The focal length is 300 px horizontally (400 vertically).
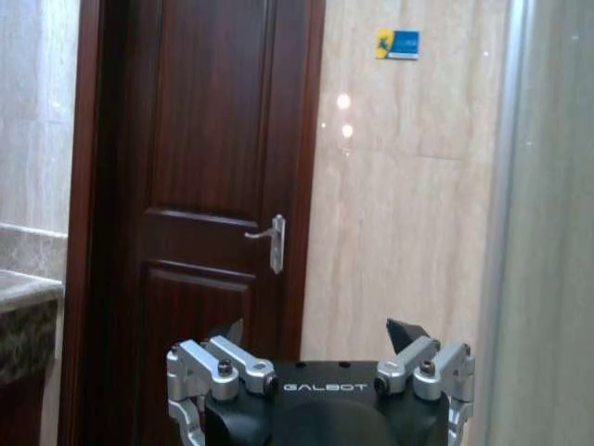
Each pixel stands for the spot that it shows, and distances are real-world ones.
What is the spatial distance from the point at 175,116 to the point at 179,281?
441 mm

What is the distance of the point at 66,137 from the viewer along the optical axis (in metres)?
1.033

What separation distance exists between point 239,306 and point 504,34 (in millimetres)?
1006

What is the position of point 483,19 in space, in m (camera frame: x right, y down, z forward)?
(0.505, -0.432, 0.851)

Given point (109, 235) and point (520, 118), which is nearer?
point (520, 118)

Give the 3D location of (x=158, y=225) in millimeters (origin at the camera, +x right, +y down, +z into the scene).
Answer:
(-522, 0, 1092)

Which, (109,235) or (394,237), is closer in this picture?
(394,237)

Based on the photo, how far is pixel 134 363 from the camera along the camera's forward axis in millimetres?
1110

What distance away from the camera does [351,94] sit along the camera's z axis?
901 millimetres

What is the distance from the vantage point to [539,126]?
81.7 cm

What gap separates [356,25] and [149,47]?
742mm

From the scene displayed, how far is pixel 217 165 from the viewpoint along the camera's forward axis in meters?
1.062

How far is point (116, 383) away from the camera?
1.118m

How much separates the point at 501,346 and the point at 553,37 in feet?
2.065

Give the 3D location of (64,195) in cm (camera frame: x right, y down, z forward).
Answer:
(-81.6, -7.6, 102.9)

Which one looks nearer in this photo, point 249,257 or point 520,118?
point 520,118

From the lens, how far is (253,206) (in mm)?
1043

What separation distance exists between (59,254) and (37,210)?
151 millimetres

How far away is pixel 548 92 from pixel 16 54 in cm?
168.9

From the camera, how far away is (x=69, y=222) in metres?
1.004

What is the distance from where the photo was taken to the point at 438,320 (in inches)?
34.06
